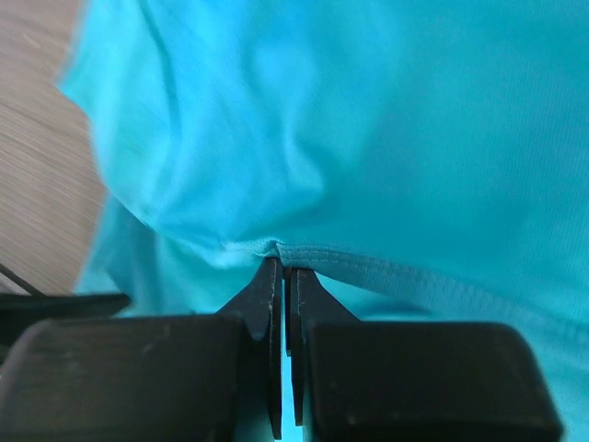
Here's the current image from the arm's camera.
How far is the point at (87, 93) from me, looking through this camera in meters? Tell me briefly. Approximately 0.236 meters.
Distance from the point at (451, 34) to the point at (69, 135) in meters? Answer in a sentence. My estimate is 0.256 meters.
What distance is there between the point at (552, 107) and the point at (87, 93) in meters? Tell me briefly. Around 0.260 meters, point to point.
